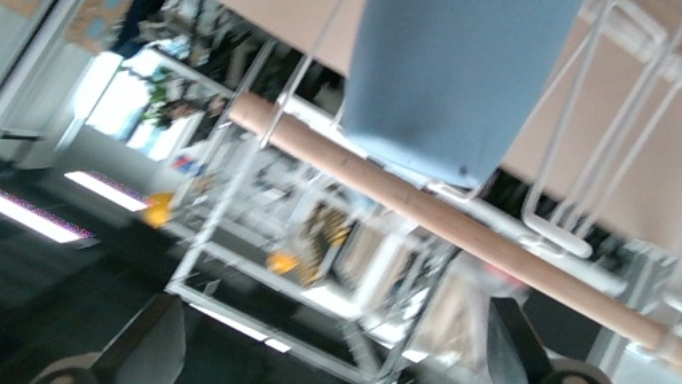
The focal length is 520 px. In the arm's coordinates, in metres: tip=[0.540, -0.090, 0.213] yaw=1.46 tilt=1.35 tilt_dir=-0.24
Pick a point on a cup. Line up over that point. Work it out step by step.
Cup: at (484, 6)
Where the gripper would land: above the picture
Gap right in the picture: about -0.007 m
Gap up in the picture: about 0.028 m (as if seen from straight overhead; perspective puts the point's pixel below the landing spot)
Picture right, in the arm's axes = (cos(yaw), sin(yaw)) = (cos(1.46), sin(1.46)) = (0.111, 0.994)
Picture up, in the arm's axes = (-sin(yaw), cos(yaw)) = (-0.994, 0.111)
Move = gap right * picture right + gap up * picture up = -0.007 * (0.111, 0.994) + 0.028 * (-0.994, 0.111) = (-0.029, -0.004) m
Goal = tip + move = (0.540, -0.090) + (-0.029, -0.004) = (0.511, -0.094) m
Length of the move = sqrt((-0.029)^2 + (-0.004)^2) = 0.029 m
Lined up before moving (within 0.02 m)? 0.029 >= 0.02, so no
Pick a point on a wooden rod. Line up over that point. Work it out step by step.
Wooden rod: at (471, 226)
Where the gripper would land: above the picture
Gap right in the picture: about 0.034 m
Gap up in the picture: about -0.062 m
Picture right, in the arm's axes = (cos(yaw), sin(yaw)) = (cos(1.46), sin(1.46)) = (0.111, 0.994)
Picture up, in the arm's axes = (-sin(yaw), cos(yaw)) = (-0.994, 0.111)
Move = gap right * picture right + gap up * picture up = 0.034 * (0.111, 0.994) + (-0.062) * (-0.994, 0.111) = (0.065, 0.027) m
Goal = tip + move = (0.540, -0.090) + (0.065, 0.027) = (0.605, -0.063) m
Length of the move = sqrt(0.065^2 + 0.027^2) = 0.070 m
Lined up before moving (within 0.02 m)? 0.070 >= 0.02, so no
